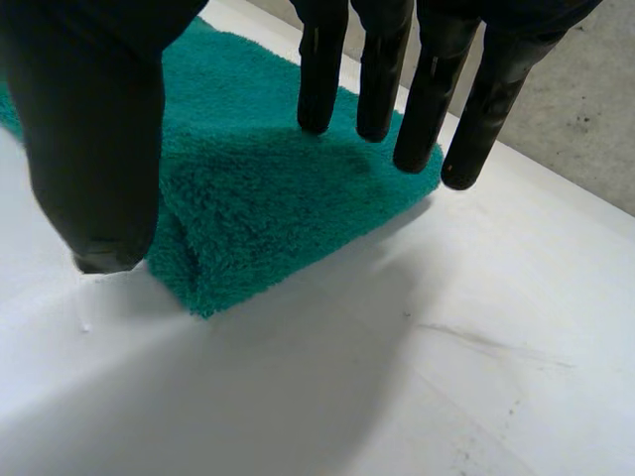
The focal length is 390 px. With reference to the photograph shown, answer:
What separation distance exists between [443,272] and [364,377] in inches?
3.61

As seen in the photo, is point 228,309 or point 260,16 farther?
point 260,16

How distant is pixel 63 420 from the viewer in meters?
0.09

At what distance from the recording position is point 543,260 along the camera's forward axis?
0.858 feet

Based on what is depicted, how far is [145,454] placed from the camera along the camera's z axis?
86 mm

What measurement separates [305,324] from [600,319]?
0.627ft

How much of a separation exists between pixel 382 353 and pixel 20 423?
0.10m

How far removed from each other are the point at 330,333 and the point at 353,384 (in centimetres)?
2.0

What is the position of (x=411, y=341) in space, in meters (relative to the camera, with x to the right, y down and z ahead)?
(0.037, 0.041, 0.149)

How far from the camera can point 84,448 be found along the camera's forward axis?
0.08 metres

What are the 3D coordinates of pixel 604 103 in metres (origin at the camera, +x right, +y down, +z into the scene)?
(0.383, -0.173, 0.510)

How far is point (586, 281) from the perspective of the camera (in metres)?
0.26

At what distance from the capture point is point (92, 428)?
8.6 cm

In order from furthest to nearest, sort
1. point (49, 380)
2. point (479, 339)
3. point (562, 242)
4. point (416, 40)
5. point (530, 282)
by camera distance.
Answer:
point (416, 40)
point (562, 242)
point (530, 282)
point (479, 339)
point (49, 380)

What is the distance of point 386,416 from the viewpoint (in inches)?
4.64

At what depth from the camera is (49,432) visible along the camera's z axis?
0.08m

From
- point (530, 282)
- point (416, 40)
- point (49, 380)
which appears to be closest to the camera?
point (49, 380)

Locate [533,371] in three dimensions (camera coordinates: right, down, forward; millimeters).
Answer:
(92, 57, 162)

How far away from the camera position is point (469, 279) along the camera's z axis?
204 millimetres

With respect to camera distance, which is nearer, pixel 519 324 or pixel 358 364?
pixel 358 364

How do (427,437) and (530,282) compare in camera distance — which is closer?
(427,437)

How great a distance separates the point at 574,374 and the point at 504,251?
0.09 meters

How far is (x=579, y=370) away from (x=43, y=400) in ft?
0.67
